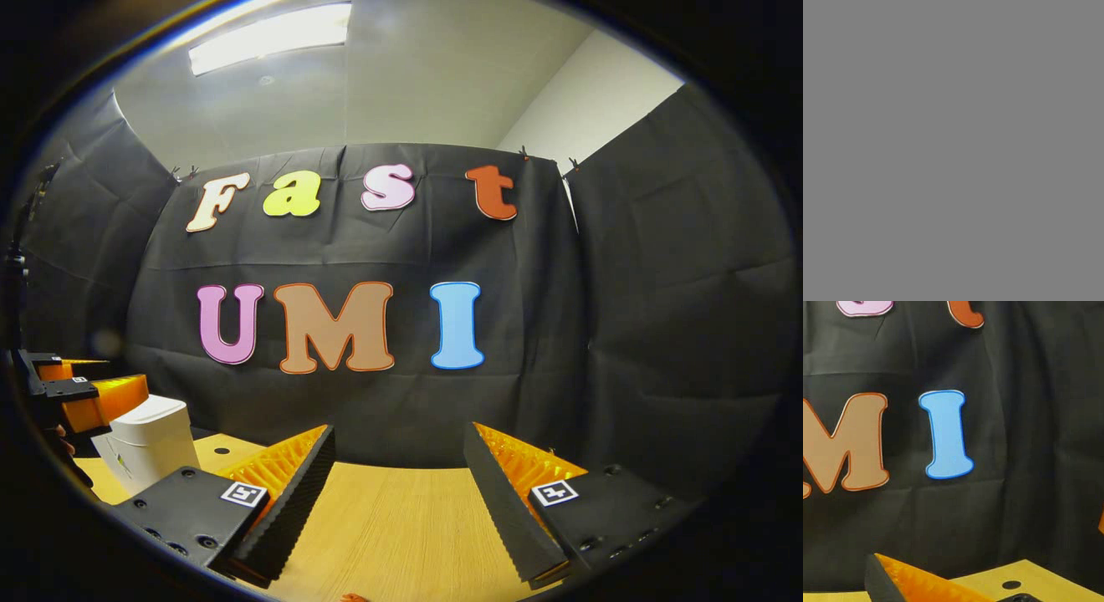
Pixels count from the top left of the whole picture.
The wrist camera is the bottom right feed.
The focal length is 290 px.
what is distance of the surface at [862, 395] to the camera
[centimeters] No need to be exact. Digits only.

67

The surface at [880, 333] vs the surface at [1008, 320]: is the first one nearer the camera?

yes

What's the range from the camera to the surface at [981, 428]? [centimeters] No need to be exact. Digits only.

84

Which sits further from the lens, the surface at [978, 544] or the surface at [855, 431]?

surface at [978, 544]

